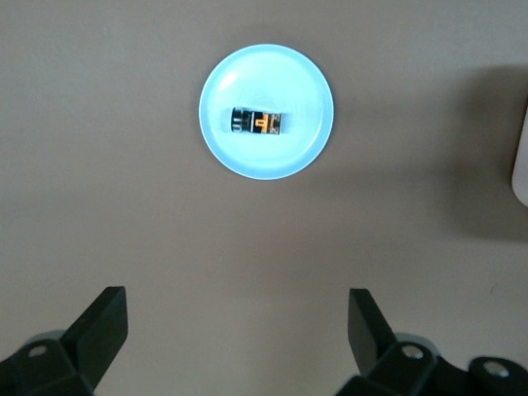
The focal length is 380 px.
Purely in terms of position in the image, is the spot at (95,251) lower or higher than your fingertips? higher
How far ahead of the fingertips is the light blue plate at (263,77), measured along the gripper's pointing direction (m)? 0.371 m
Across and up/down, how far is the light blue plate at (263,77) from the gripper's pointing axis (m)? right by 0.013 m, up by 0.153 m
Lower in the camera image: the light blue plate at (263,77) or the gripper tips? the gripper tips
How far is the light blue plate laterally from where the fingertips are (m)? right by 0.013 m
